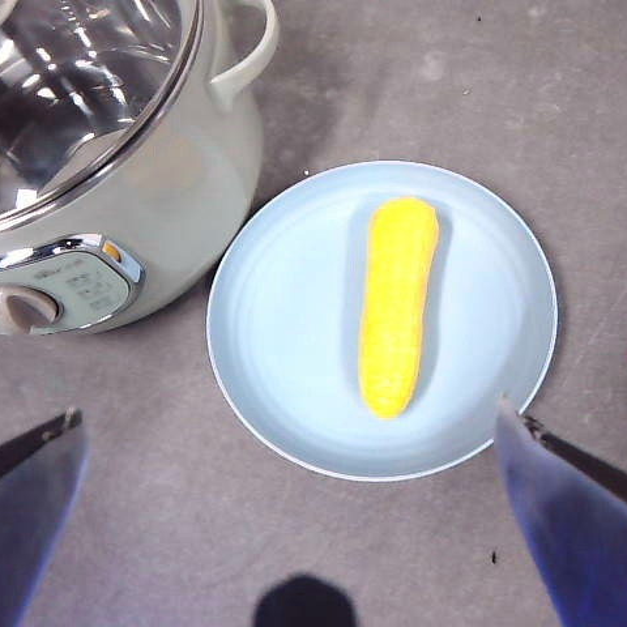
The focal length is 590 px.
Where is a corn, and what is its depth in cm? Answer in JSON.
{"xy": [399, 305], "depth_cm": 32.3}
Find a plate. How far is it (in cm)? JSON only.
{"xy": [285, 328], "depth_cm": 36.9}
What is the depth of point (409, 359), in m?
0.314
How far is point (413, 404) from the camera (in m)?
0.334
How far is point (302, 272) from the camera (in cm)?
38.2
